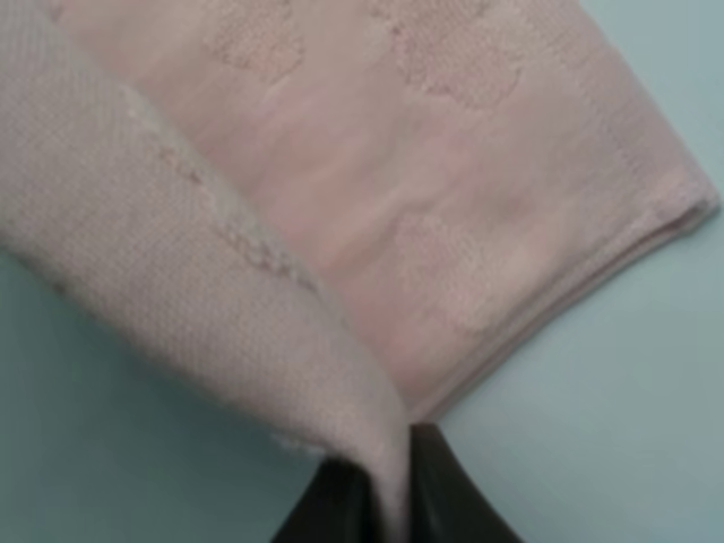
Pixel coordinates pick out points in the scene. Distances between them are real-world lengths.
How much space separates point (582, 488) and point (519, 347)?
0.147 feet

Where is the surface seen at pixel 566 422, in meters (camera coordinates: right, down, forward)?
(0.058, 0.043, 0.200)

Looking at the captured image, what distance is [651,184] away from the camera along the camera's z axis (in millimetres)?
181

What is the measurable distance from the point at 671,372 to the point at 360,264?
0.10 m

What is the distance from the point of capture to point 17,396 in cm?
20.1

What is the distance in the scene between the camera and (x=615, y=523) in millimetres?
107

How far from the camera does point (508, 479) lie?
20.3 cm

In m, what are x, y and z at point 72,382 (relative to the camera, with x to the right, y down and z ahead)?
(-0.084, 0.031, 0.200)

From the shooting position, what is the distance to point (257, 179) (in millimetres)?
187

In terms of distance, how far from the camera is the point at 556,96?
0.17 metres

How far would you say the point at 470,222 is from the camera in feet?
0.57

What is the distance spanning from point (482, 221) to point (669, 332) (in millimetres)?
67

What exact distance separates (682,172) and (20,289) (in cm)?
18.5

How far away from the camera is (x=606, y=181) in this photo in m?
0.17
